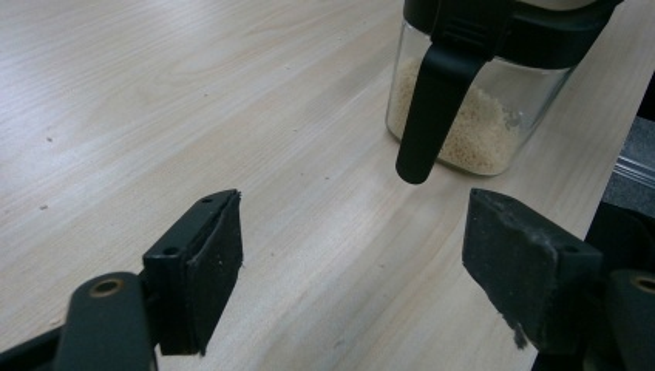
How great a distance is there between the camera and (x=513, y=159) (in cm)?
17.2

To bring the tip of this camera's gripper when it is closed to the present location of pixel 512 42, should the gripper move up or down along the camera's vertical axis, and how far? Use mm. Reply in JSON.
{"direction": "up", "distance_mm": 56}

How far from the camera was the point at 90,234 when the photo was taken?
6.08 inches

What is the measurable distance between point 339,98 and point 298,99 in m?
0.03

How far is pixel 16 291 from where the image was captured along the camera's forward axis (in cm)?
13.7

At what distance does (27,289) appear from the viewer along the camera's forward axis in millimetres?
137

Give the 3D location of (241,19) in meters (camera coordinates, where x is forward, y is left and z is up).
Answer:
(0.286, 0.072, 0.142)

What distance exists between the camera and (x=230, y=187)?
0.569 feet

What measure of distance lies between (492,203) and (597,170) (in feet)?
0.46

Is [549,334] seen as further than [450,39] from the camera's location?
No

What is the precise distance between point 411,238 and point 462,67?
0.08m

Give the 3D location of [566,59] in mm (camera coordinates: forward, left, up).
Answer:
(119, -86, 45)

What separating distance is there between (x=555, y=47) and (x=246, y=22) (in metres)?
0.24

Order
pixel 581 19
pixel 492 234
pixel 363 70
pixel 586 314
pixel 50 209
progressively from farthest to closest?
pixel 363 70 > pixel 50 209 > pixel 581 19 > pixel 492 234 > pixel 586 314

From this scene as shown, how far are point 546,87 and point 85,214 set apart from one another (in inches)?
8.44

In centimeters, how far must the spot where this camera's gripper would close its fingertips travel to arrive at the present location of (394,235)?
5.3

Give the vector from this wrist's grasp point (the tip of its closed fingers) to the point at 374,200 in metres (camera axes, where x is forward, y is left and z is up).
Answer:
(0.057, -0.014, -0.001)

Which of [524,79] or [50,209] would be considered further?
[50,209]

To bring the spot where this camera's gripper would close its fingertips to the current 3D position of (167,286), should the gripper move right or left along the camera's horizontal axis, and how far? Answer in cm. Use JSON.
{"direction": "left", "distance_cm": 4.2}

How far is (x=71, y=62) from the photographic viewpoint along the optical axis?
0.24m

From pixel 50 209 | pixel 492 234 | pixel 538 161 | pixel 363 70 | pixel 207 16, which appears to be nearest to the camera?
pixel 492 234

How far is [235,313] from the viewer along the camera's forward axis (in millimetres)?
134

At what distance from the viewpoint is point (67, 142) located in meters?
0.19

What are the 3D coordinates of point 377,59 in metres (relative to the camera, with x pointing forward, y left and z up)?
(0.250, -0.039, 0.094)

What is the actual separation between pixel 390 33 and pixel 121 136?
0.697ft

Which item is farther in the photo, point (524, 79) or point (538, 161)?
point (538, 161)

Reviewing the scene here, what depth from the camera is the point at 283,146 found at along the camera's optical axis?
0.19 metres
